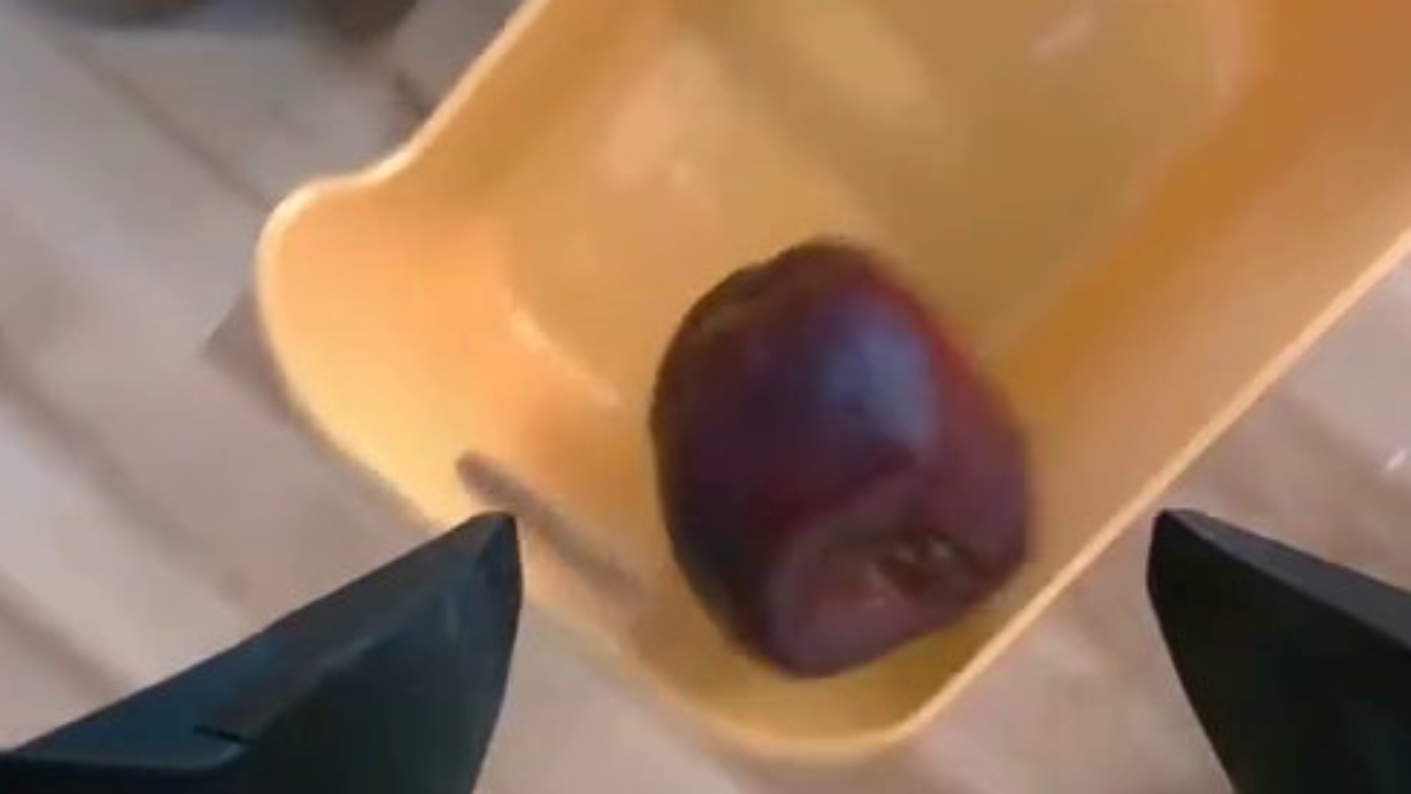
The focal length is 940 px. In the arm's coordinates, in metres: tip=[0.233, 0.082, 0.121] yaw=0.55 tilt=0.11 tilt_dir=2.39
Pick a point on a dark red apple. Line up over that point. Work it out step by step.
Dark red apple: pixel (841, 451)
Where the gripper would land: (844, 467)
Error right in the picture ~ 0.000 m
Error up in the picture ~ 0.002 m
Picture right, in the arm's axes = (cos(yaw), sin(yaw)) = (cos(0.55), sin(0.55)) = (0.853, 0.523)
Picture up, in the arm's axes = (-sin(yaw), cos(yaw)) = (-0.523, 0.853)
Move = error right * picture right + error up * picture up = 0.000 * (0.853, 0.523) + 0.002 * (-0.523, 0.853) = (-0.001, 0.002) m
Goal = tip + move = (0.233, 0.082) + (-0.001, 0.002) = (0.232, 0.084) m
Distance to move = sqrt((-0.001)**2 + 0.002**2) = 0.002 m
Lined up before the move (within 0.02 m)? 0.002 < 0.02, so yes
